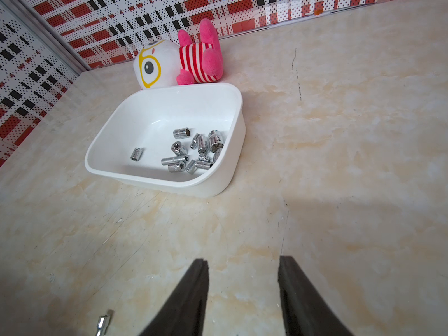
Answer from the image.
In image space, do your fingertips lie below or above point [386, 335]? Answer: above
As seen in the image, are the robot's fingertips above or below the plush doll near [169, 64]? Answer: below
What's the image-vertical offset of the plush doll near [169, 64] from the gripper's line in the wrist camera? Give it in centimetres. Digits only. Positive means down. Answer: -8.8
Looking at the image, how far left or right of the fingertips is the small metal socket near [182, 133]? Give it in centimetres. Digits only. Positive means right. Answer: -10.7
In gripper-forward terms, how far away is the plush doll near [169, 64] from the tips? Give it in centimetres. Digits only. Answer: 35.4
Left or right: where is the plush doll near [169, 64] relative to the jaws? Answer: left
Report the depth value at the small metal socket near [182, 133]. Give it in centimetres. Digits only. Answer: 34.0
